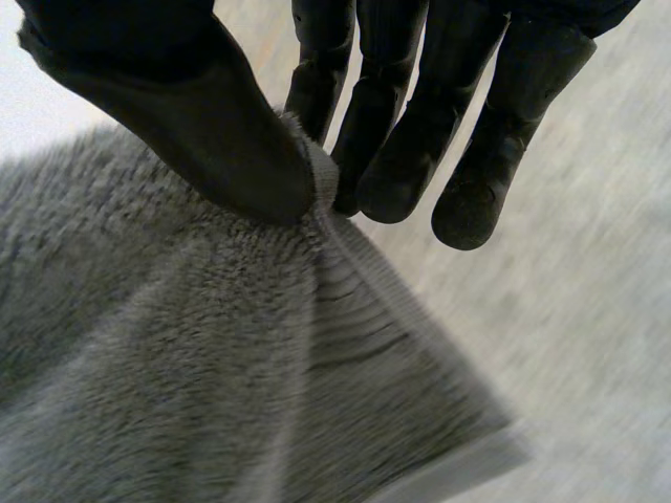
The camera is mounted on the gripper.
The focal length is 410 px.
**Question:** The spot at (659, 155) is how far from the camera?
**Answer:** 462 millimetres.

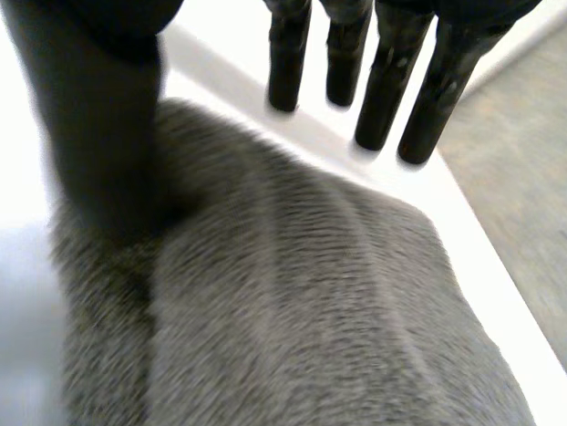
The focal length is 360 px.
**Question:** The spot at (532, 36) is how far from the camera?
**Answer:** 684 millimetres.

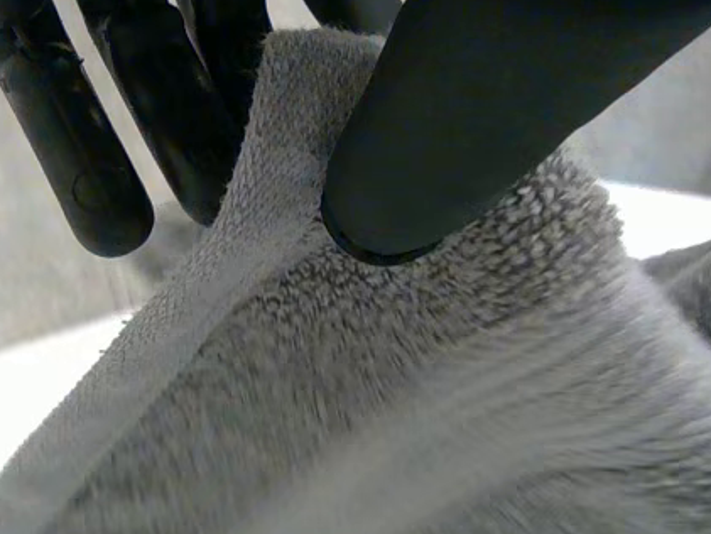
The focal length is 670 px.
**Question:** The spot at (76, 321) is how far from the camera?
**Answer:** 664 millimetres.

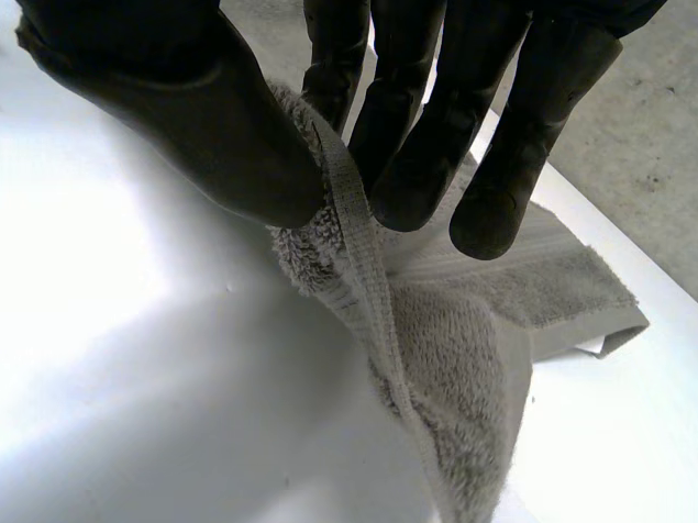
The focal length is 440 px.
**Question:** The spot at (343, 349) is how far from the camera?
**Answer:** 212 millimetres.

